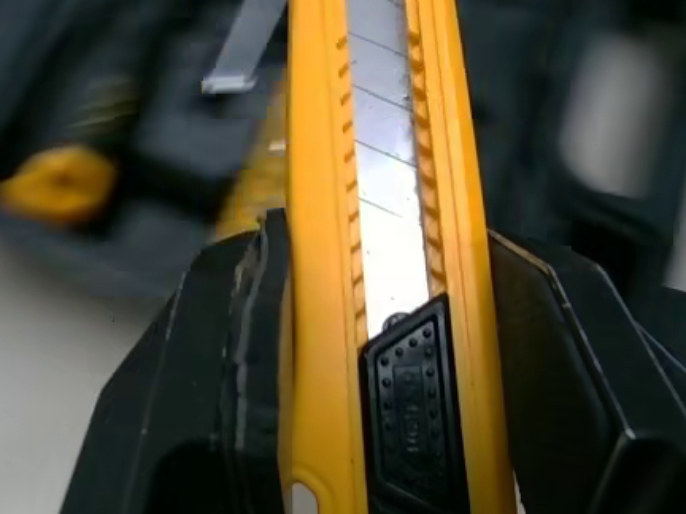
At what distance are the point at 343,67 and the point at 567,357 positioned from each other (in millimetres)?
67

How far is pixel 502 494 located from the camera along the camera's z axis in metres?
0.074

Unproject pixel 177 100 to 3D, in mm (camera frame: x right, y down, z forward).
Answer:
(-45, -42, 171)

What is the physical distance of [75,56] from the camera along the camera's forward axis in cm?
17.4

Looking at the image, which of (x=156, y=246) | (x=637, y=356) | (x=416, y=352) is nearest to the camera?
(x=637, y=356)

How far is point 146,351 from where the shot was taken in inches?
2.61

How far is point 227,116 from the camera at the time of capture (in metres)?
0.171

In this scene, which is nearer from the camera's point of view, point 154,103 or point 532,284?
point 532,284

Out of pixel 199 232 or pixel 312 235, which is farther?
pixel 199 232

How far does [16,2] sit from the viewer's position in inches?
7.09

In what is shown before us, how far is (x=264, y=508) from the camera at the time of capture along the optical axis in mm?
57

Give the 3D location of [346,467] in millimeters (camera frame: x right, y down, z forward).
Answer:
(0, 26, 75)

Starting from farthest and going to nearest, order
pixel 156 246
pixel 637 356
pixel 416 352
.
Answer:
pixel 156 246 > pixel 416 352 > pixel 637 356

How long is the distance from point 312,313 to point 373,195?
24mm

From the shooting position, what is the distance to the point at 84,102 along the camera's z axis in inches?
6.57

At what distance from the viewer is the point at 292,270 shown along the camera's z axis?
88 millimetres

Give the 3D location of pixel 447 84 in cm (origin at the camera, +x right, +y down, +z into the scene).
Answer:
(1.8, -2.9, 10.8)

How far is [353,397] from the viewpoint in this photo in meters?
0.080

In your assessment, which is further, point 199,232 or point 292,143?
point 199,232

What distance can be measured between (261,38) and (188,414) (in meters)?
0.148

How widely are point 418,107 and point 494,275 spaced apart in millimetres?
35

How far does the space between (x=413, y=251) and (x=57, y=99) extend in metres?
0.121

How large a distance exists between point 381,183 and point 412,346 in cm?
2.9
